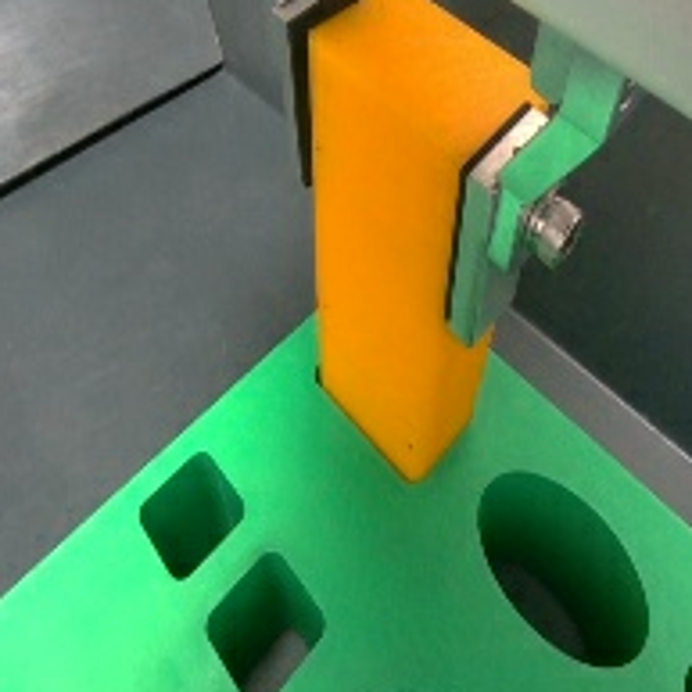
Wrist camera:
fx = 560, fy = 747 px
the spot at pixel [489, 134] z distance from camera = 11.2 cm
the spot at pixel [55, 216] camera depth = 34.3 cm
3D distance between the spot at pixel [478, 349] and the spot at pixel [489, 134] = 6.4 cm
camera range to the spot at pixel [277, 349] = 21.6 cm
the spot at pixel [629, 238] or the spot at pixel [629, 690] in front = The spot at pixel [629, 690]
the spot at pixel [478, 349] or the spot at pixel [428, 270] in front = The spot at pixel [428, 270]
